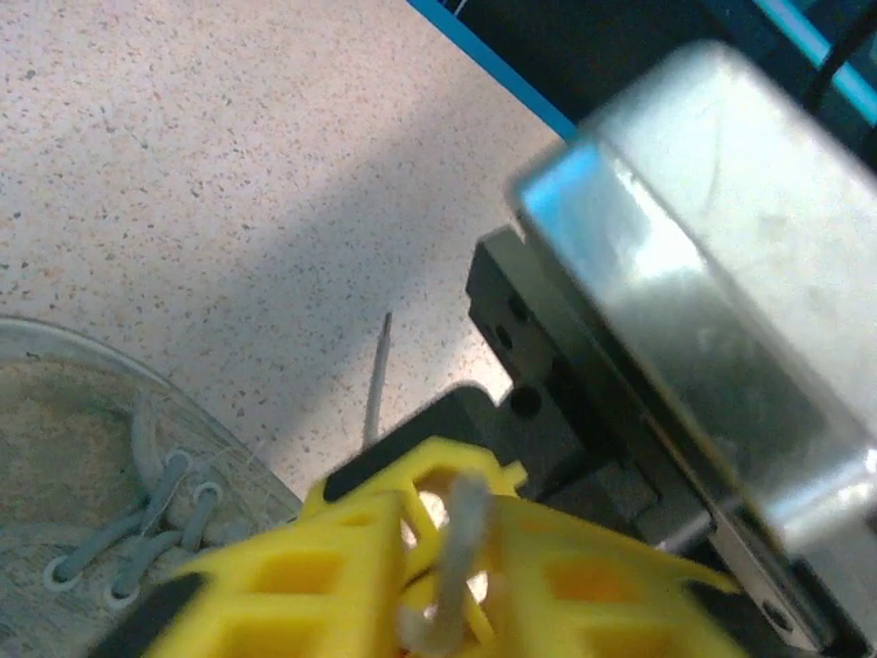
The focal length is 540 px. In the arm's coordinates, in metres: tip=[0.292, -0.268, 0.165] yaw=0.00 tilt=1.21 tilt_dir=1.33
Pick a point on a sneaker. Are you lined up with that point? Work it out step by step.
Sneaker: pixel (126, 483)
Spot straight below the gripper: (445, 524)
Offset right in the picture ~ -0.051 m
Offset up in the picture ~ 0.030 m
Picture right, in the arm's axes = (cos(yaw), sin(yaw)) = (cos(0.00), sin(0.00)) = (1.000, 0.000)
Picture up, in the arm's axes = (-sin(yaw), cos(yaw)) = (0.000, 1.000)
Move = offset right * picture right + offset up * picture up = -0.051 * (1.000, 0.000) + 0.030 * (0.000, 1.000) = (-0.051, 0.030) m
Goal = tip + move = (0.292, -0.268) + (-0.051, 0.030) = (0.241, -0.238) m
Length of the move = sqrt((-0.051)**2 + 0.030**2) = 0.059 m
Lined up (within 0.02 m)? 0.059 >= 0.02, so no
